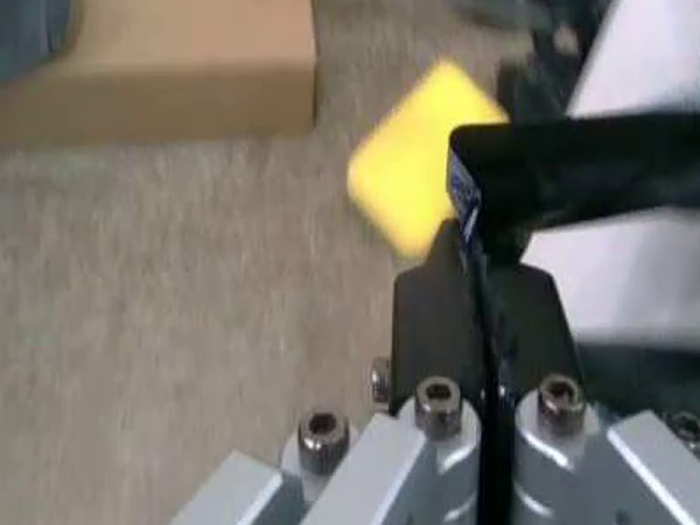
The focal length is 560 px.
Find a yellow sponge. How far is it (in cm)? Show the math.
Location: (399, 168)
Edges: (371, 221), (488, 98)
Size in the image = √((488 − 371)² + (221 − 98)²) = 170 px
Real size ≈ 11.6 cm
Depth = focal length × real size / size in the image = 560 × 11.6 / 170 = 38.2 cm
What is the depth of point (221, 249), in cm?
35.8
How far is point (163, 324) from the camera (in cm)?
33.4
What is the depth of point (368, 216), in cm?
37.8
